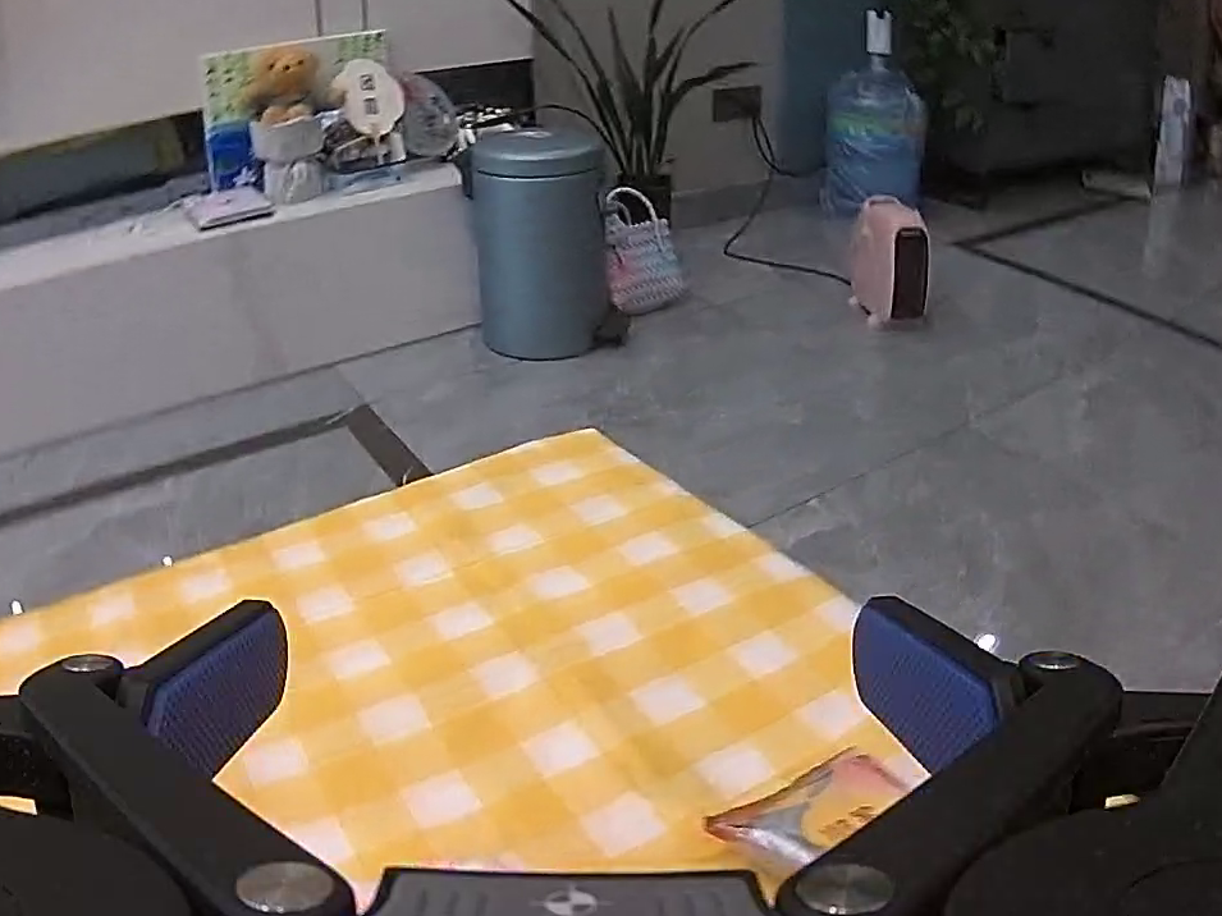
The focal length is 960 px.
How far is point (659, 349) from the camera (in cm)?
184.3
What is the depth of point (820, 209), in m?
2.699
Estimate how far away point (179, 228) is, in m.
1.636
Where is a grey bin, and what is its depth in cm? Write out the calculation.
Pixel: (539, 183)
Edges: (534, 128), (543, 358)
Apparent size = sqrt((543 - 534)^2 + (358 - 128)^2) = 230 px
True size: about 42.9 cm
Depth = focal length * true size / apparent size = 960 * 42.9 / 230 = 179.1 cm
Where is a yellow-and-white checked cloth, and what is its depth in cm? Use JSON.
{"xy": [539, 656], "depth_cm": 47.1}
